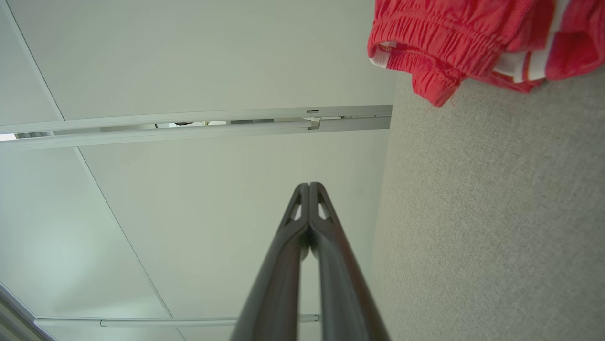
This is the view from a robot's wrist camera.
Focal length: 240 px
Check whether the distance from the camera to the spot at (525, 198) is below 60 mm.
No
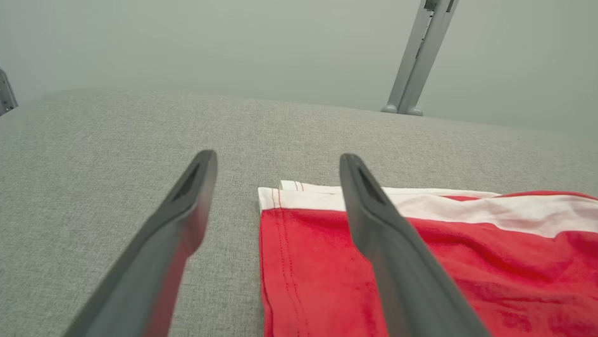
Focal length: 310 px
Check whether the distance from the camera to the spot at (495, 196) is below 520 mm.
Yes
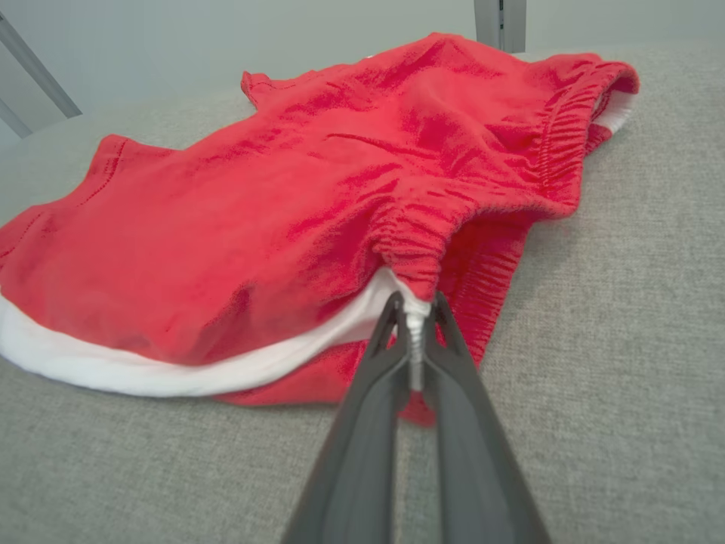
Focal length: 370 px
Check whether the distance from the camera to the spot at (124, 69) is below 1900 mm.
Yes
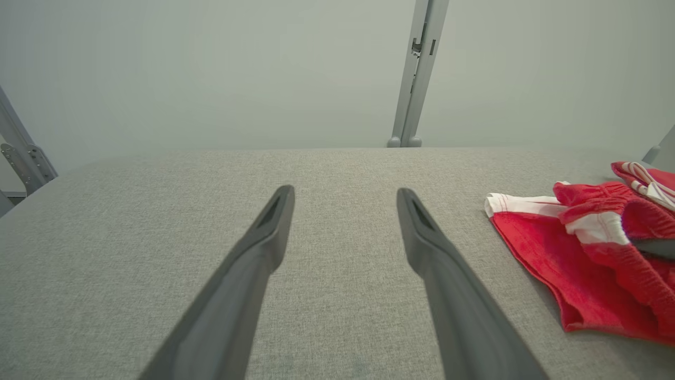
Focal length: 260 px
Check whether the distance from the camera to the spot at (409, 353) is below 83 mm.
No
